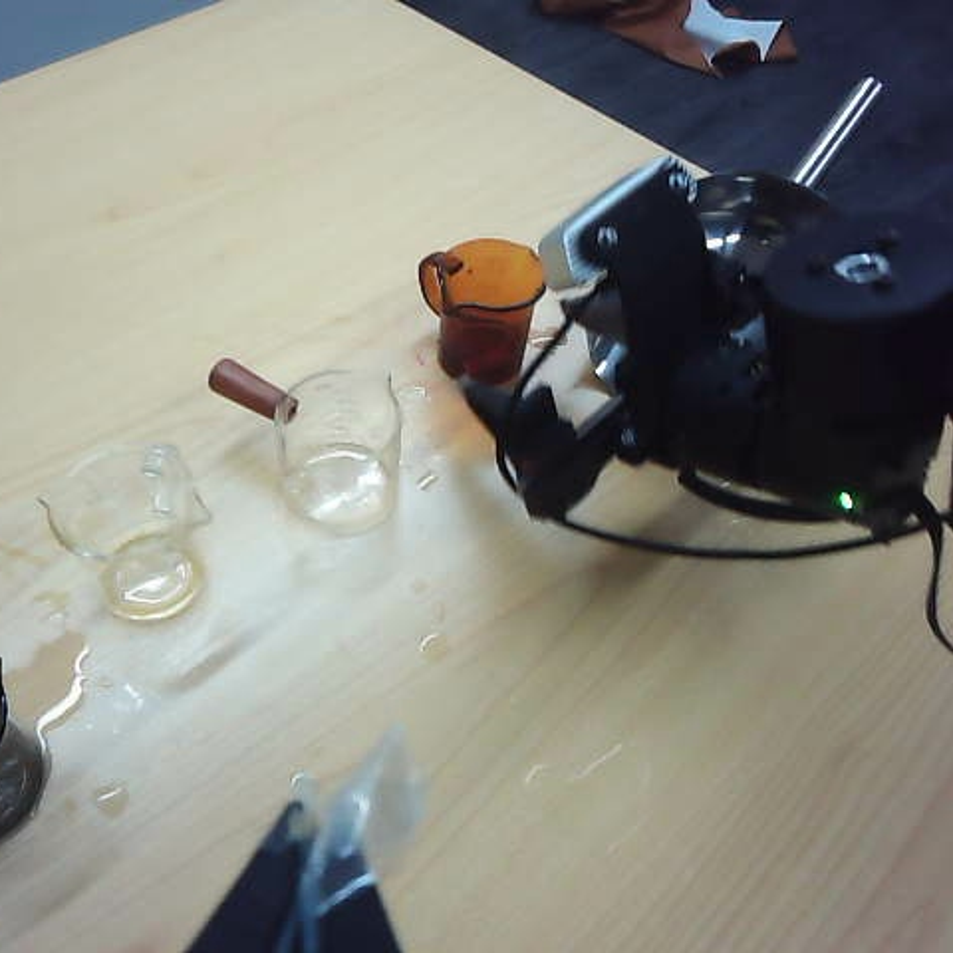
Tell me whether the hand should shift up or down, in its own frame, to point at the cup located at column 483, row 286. Down.
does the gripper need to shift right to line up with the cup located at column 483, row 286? Yes.
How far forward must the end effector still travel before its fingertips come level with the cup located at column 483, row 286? 40.4 cm.
